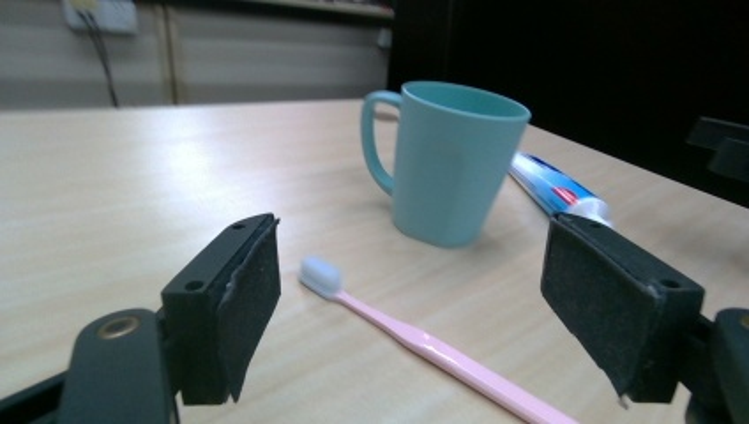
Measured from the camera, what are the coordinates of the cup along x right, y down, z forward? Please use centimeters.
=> [5.3, -5.3, 22.7]
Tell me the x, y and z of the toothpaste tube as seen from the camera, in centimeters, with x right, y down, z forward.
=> [16.3, -1.9, 34.1]
